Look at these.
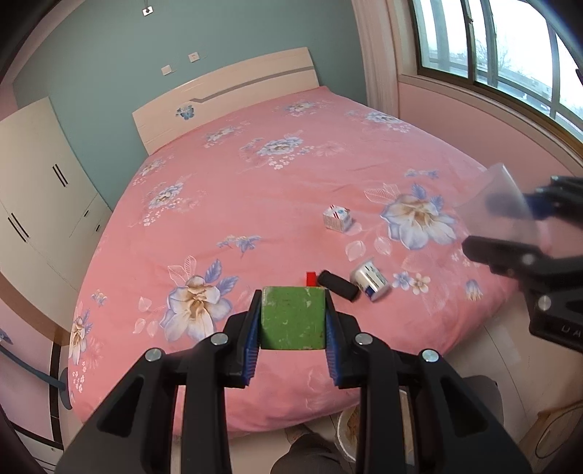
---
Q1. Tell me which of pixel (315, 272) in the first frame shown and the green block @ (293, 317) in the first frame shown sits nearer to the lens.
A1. The green block @ (293, 317) in the first frame shown

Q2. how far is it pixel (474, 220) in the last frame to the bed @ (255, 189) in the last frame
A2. Roughly 71.0 cm

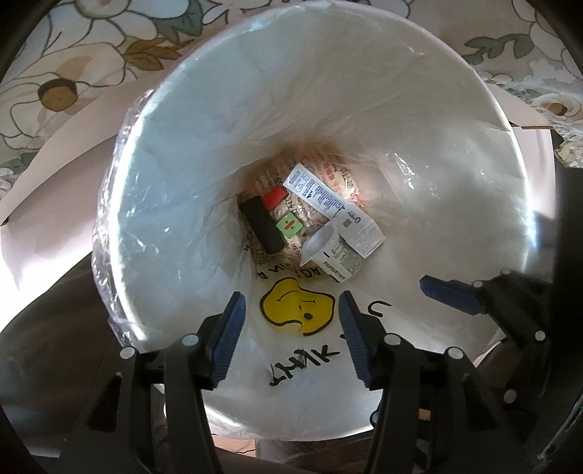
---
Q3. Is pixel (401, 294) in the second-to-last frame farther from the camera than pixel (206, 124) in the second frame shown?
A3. Yes

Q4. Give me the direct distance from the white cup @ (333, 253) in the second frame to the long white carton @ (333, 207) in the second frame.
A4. Roughly 7.6 cm

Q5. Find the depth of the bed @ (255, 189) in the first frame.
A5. Roughly 76.4 cm

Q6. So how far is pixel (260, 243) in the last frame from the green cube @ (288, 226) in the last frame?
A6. Roughly 5.0 cm

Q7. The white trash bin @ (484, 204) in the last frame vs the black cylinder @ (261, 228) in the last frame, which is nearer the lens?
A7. The white trash bin

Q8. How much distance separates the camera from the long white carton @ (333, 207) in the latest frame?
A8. Roughly 31.1 cm

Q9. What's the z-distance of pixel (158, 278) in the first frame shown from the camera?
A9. Roughly 57.9 cm

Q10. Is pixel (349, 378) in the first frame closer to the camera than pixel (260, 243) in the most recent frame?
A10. Yes

